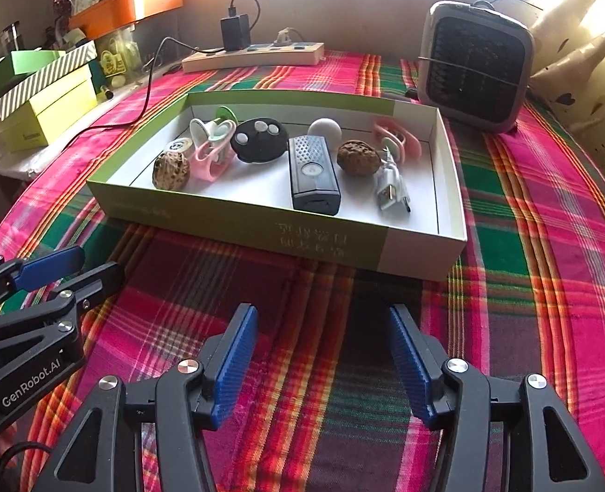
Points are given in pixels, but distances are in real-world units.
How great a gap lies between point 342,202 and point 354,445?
0.136 metres

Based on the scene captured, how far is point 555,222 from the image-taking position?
16.0cm

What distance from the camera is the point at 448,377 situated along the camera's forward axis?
0.070 metres

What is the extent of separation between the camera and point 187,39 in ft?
1.678

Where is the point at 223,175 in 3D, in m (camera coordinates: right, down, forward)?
(-0.058, -0.052, 0.201)

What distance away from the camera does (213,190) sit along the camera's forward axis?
0.190m

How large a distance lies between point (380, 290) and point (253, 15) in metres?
0.617

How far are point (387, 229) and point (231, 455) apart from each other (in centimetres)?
11.8

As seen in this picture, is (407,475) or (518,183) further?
(518,183)

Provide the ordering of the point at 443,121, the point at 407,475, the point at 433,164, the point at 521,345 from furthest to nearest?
1. the point at 443,121
2. the point at 433,164
3. the point at 521,345
4. the point at 407,475

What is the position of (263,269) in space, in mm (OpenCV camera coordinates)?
(-21, 12, 151)

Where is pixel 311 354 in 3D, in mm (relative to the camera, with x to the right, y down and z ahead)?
(3, 48, 121)

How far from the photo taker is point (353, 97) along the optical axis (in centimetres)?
20.9

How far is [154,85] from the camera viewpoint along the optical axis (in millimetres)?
402

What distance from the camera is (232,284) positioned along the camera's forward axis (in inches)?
5.74

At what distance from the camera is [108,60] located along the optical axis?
42.4cm

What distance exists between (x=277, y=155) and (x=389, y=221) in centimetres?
9.4

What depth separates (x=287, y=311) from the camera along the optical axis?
13.5cm

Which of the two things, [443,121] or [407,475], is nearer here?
[407,475]

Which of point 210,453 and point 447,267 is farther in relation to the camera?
point 447,267

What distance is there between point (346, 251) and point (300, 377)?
6.3 centimetres

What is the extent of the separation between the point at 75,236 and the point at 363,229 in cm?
21.7

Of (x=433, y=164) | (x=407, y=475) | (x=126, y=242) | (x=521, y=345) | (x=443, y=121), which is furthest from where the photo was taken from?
(x=443, y=121)
